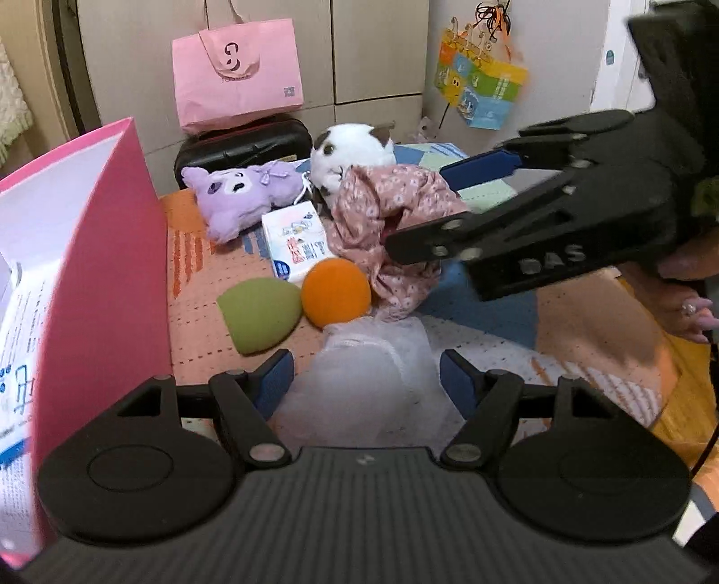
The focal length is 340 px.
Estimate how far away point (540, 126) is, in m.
0.17
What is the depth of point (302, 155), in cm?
76.7
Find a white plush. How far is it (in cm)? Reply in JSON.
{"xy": [352, 152], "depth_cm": 22.6}
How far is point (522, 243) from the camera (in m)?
0.10
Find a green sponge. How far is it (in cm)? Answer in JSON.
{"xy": [258, 314], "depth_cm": 16.8}
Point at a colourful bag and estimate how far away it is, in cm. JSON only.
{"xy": [481, 90], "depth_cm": 66.4}
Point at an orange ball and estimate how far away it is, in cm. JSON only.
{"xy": [337, 292], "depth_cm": 17.2}
